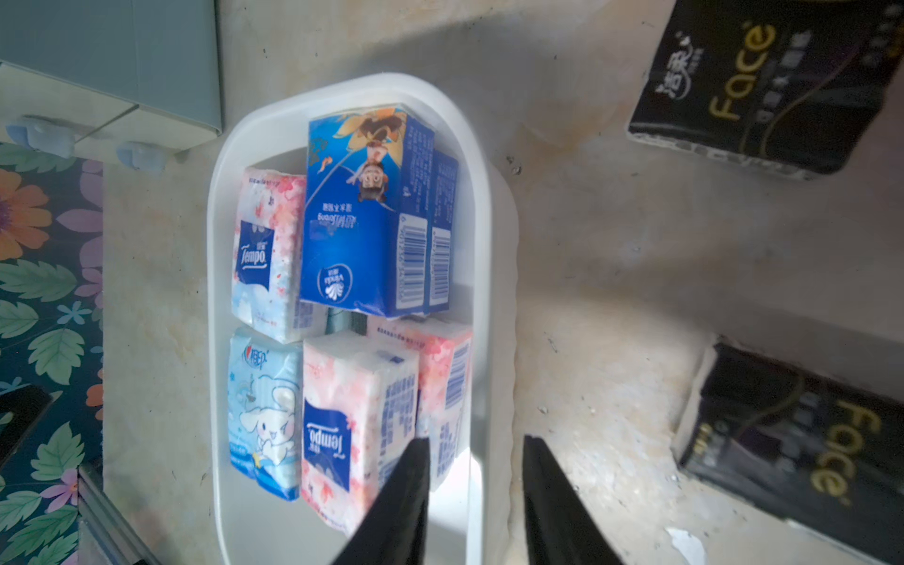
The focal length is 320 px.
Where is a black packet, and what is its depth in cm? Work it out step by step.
Pixel: (792, 440)
Opposite edges: (781, 518), (830, 380)
Size in the image = sqrt((830 - 781)^2 + (518 - 380)^2) = 146 px
Real size: about 4.3 cm
Depth = focal length * real size / size in the image = 320 * 4.3 / 146 = 9.4 cm
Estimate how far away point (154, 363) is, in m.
0.353
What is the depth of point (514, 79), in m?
0.155
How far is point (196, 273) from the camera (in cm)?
30.3
